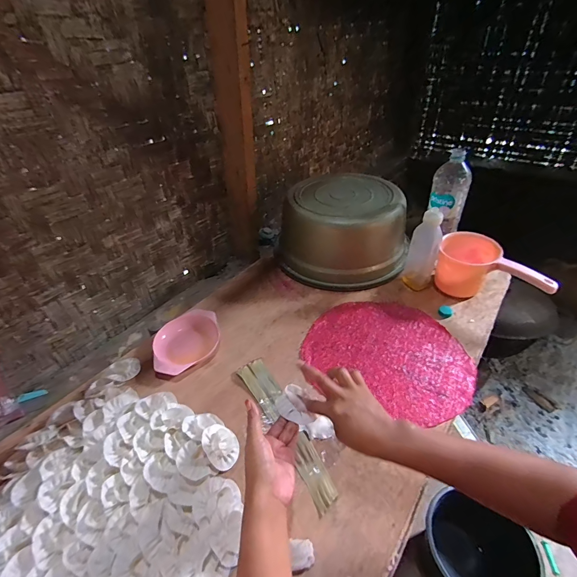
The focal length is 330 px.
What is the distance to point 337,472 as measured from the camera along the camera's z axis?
541mm

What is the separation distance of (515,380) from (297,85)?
175.5 centimetres

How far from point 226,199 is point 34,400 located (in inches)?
28.72

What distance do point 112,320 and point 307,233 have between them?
580 millimetres

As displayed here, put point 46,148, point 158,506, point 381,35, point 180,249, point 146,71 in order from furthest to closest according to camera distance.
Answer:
point 381,35, point 180,249, point 146,71, point 46,148, point 158,506

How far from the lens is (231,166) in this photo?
944 millimetres

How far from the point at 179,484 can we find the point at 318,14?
1.282 meters

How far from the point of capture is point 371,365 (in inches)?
27.56

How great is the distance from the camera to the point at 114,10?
2.024 feet

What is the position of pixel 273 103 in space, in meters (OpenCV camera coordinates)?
(-0.048, -0.575, 1.017)

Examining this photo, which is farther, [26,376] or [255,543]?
[26,376]

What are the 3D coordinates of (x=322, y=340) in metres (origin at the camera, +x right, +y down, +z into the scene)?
(0.078, 0.121, 0.756)

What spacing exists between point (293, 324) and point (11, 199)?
0.627 meters

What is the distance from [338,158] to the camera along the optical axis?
146.2cm

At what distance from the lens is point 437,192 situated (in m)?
0.827

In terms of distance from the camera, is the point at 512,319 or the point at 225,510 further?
the point at 512,319

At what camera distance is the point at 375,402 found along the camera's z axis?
0.467 m

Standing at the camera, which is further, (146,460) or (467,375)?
(467,375)

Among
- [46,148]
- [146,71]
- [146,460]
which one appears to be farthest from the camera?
[146,71]

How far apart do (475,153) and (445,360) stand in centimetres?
154.9

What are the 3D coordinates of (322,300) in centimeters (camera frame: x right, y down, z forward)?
(8.9, 3.1, 85.7)

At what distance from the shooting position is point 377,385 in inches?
26.06

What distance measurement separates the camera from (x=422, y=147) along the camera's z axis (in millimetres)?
1926
